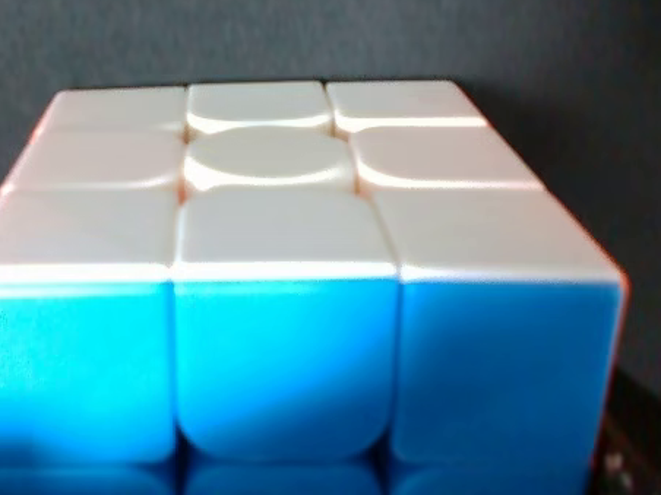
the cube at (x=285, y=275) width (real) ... 19 millimetres.
